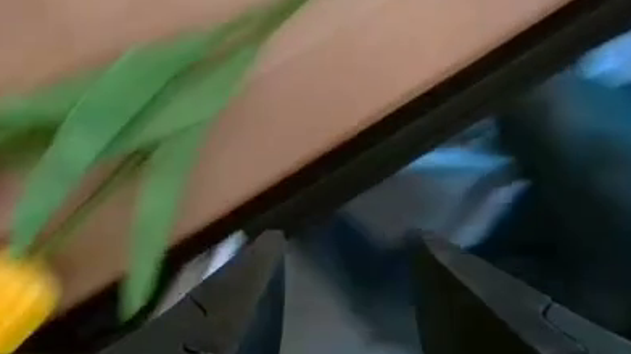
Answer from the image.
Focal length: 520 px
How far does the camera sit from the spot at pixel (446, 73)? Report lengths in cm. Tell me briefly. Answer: Looking through the camera, the spot at pixel (446, 73) is about 24.6 cm away.
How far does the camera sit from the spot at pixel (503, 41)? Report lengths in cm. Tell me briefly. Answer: Looking through the camera, the spot at pixel (503, 41) is about 24.4 cm away.
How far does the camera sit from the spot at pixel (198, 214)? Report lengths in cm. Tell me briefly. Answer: Looking through the camera, the spot at pixel (198, 214) is about 25.4 cm away.
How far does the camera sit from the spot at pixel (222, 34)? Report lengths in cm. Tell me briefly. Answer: Looking through the camera, the spot at pixel (222, 34) is about 20.6 cm away.
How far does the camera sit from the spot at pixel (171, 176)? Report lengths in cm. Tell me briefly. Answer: Looking through the camera, the spot at pixel (171, 176) is about 23.6 cm away.
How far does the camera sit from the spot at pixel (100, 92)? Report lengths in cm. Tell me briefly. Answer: Looking through the camera, the spot at pixel (100, 92) is about 20.3 cm away.
